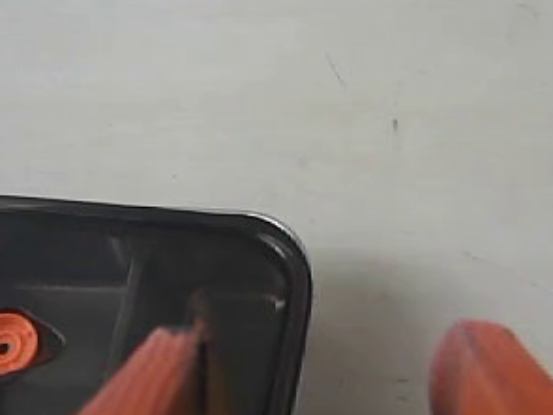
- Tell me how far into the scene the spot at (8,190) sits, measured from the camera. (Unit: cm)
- Approximately 55.7 centimetres
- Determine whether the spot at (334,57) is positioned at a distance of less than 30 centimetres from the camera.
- No
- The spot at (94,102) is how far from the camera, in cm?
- Approximately 58.1 centimetres
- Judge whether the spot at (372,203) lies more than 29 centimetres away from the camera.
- Yes
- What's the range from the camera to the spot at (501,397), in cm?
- Approximately 9.6 centimetres
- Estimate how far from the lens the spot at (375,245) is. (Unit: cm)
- Approximately 49.8 centimetres
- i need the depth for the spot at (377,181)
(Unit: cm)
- Approximately 51.9 centimetres
